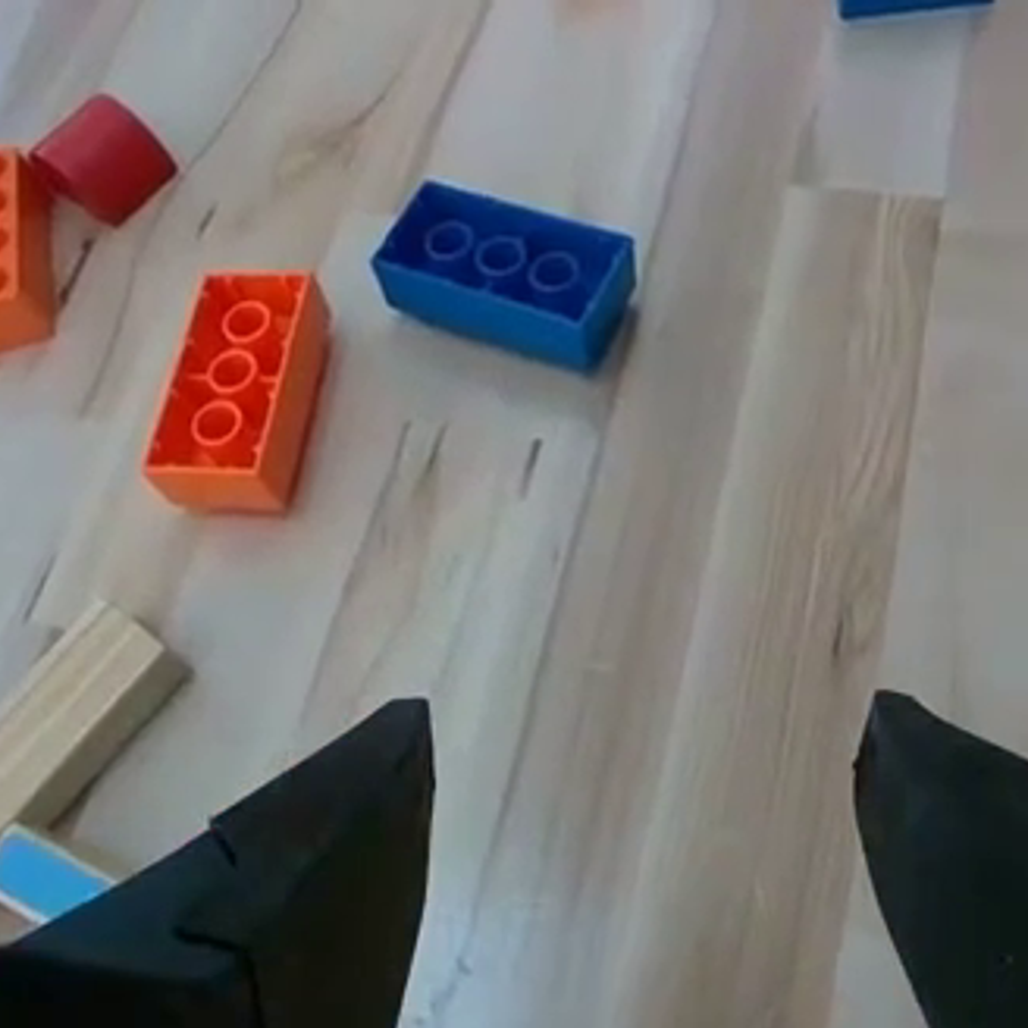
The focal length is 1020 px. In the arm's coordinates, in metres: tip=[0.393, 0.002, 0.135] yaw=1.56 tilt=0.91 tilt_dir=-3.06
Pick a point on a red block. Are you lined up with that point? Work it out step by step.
Red block: pixel (101, 158)
Where the gripper would land if it went straight down: (664, 969)
Gap right in the image ≈ -0.160 m
Gap up in the image ≈ 0.234 m
Image right, in the arm's axes = (cos(yaw), sin(yaw)) = (cos(1.56), sin(1.56)) = (0.011, 1.000)
Image up, in the arm's axes = (-sin(yaw), cos(yaw)) = (-1.000, 0.011)
Move = gap right · image right + gap up · image up = -0.160 · (0.011, 1.000) + 0.234 · (-1.000, 0.011) = (-0.236, -0.157) m
Goal = tip + move = (0.393, 0.002) + (-0.236, -0.157) = (0.157, -0.155) m
Distance to move = √((-0.236)² + (-0.157)²) = 0.283 m
Lined up (within 0.02 m)? 0.283 ≥ 0.02, so no
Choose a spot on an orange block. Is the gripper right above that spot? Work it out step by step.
Orange block: pixel (227, 449)
Where the gripper would land if it went straight down: (664, 969)
Gap right in the image ≈ -0.101 m
Gap up in the image ≈ 0.120 m
Image right, in the arm's axes = (cos(yaw), sin(yaw)) = (cos(1.56), sin(1.56)) = (0.011, 1.000)
Image up, in the arm's axes = (-sin(yaw), cos(yaw)) = (-1.000, 0.011)
Move = gap right · image right + gap up · image up = -0.101 · (0.011, 1.000) + 0.120 · (-1.000, 0.011) = (-0.121, -0.100) m
Goal = tip + move = (0.393, 0.002) + (-0.121, -0.100) = (0.272, -0.098) m
Distance to move = √((-0.121)² + (-0.100)²) = 0.157 m
Lined up (within 0.02 m)? 0.157 ≥ 0.02, so no
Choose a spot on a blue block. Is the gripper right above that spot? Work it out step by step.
Blue block: pixel (512, 277)
Where the gripper would land if it went straight down: (664, 969)
Gap right in the image ≈ -0.030 m
Gap up in the image ≈ 0.167 m
Image right, in the arm's axes = (cos(yaw), sin(yaw)) = (cos(1.56), sin(1.56)) = (0.011, 1.000)
Image up, in the arm's axes = (-sin(yaw), cos(yaw)) = (-1.000, 0.011)
Move = gap right · image right + gap up · image up = -0.030 · (0.011, 1.000) + 0.167 · (-1.000, 0.011) = (-0.167, -0.028) m
Goal = tip + move = (0.393, 0.002) + (-0.167, -0.028) = (0.226, -0.026) m
Distance to move = √((-0.167)² + (-0.028)²) = 0.169 m
Lined up (within 0.02 m)? 0.169 ≥ 0.02, so no
